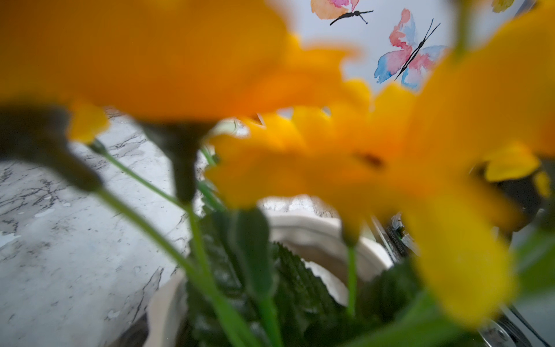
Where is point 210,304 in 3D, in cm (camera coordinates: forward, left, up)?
(7.6, 2.7, -4.7)

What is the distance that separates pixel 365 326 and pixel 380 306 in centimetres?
2.5

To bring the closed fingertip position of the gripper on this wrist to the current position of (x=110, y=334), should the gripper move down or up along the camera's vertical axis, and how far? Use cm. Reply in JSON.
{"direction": "down", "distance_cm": 3.2}

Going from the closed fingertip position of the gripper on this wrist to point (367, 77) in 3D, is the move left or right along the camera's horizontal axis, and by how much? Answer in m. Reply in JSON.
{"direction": "right", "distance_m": 0.196}

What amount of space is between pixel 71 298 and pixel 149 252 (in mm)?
43

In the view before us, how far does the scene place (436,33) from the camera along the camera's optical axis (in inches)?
15.16

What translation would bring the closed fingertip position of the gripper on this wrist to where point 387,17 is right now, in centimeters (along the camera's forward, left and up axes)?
(28.5, -20.9, 34.1)

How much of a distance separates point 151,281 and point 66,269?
0.167 ft

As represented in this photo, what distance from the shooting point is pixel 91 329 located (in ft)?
0.355

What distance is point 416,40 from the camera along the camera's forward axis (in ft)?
1.289

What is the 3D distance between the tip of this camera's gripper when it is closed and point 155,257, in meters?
0.107

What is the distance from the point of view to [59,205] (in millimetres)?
154

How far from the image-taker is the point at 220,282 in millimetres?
78

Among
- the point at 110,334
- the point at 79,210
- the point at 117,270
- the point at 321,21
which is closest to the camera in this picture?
the point at 110,334

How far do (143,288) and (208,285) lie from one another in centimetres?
9.1

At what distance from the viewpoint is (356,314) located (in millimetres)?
76

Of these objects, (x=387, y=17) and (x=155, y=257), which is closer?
(x=155, y=257)

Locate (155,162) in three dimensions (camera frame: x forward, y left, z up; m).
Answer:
(0.222, 0.141, 0.015)

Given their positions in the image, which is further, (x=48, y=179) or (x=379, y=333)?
(x=48, y=179)

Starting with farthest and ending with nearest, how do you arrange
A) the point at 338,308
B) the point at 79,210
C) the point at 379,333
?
the point at 79,210 → the point at 338,308 → the point at 379,333

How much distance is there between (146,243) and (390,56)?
0.512m

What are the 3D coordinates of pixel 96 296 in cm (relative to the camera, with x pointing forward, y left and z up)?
(11.9, 11.3, -6.9)

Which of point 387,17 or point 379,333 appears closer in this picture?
point 379,333

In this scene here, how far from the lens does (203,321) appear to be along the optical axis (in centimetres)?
7.1

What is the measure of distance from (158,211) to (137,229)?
0.87 inches

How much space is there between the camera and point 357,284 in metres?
0.124

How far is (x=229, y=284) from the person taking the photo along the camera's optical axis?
0.254 feet
